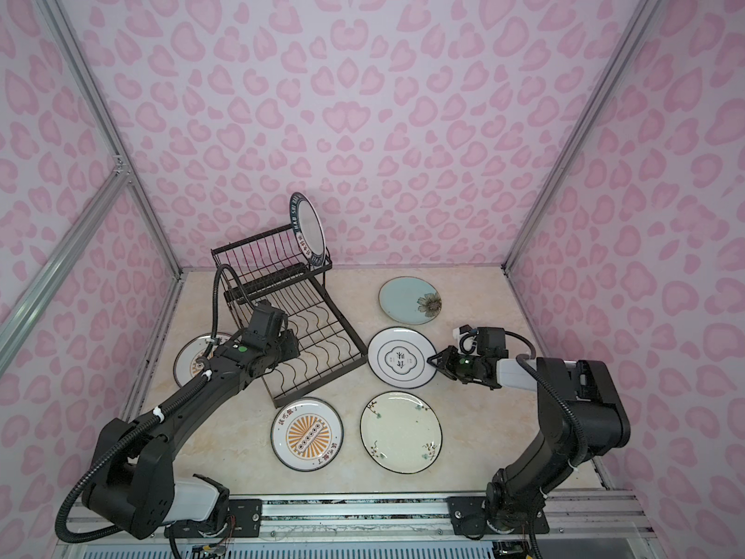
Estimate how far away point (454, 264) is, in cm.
125.0
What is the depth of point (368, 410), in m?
0.888
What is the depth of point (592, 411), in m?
0.491
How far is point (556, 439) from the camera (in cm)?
49.1
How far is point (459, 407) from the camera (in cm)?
90.7
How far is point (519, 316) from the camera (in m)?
1.114
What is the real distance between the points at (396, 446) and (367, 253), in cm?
64.2
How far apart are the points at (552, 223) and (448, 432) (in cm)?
69.5
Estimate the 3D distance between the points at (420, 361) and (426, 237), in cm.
42.9
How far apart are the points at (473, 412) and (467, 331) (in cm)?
20.6
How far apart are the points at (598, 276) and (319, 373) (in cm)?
75.7
